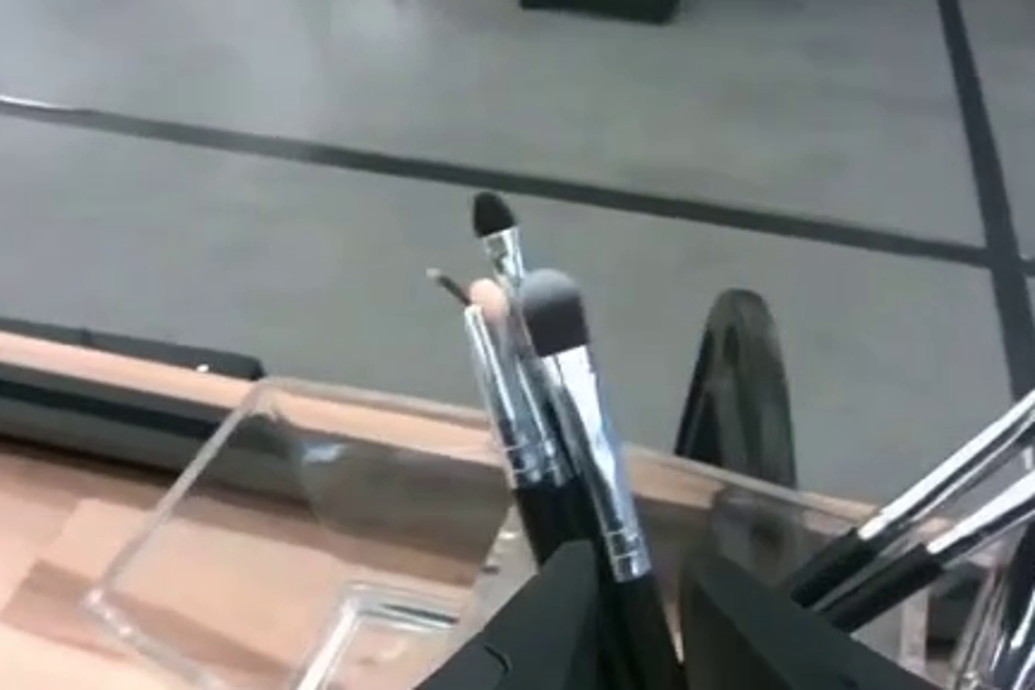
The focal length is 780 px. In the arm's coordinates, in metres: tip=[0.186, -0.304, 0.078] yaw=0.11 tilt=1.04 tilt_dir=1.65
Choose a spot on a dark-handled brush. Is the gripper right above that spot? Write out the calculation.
Dark-handled brush: at (578, 489)
Spot straight below the gripper: (631, 592)
Gap right in the picture ≈ -0.007 m
Gap up in the picture ≈ 0.015 m
Picture right, in the arm's axes = (cos(yaw), sin(yaw)) = (cos(0.11), sin(0.11)) = (0.994, 0.110)
Picture up, in the arm's axes = (-sin(yaw), cos(yaw)) = (-0.110, 0.994)
Move = gap right * picture right + gap up * picture up = -0.007 * (0.994, 0.110) + 0.015 * (-0.110, 0.994) = (-0.009, 0.014) m
Target = tip + move = (0.186, -0.304) + (-0.009, 0.014) = (0.177, -0.290) m
Length of the move = sqrt((-0.009)^2 + 0.014^2) = 0.017 m
Lined up (within 0.02 m)? 0.017 < 0.02, so yes
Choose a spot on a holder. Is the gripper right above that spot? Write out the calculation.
Holder: at (286, 607)
Spot straight below the gripper: (631, 592)
Gap right in the picture ≈ -0.078 m
Gap up in the picture ≈ 0.039 m
Picture right, in the arm's axes = (cos(yaw), sin(yaw)) = (cos(0.11), sin(0.11)) = (0.994, 0.110)
Picture up, in the arm's axes = (-sin(yaw), cos(yaw)) = (-0.110, 0.994)
Move = gap right * picture right + gap up * picture up = -0.078 * (0.994, 0.110) + 0.039 * (-0.110, 0.994) = (-0.082, 0.030) m
Target = tip + move = (0.186, -0.304) + (-0.082, 0.030) = (0.104, -0.274) m
Length of the move = sqrt((-0.082)^2 + 0.030^2) = 0.087 m
Lined up (within 0.02 m)? 0.087 >= 0.02, so no
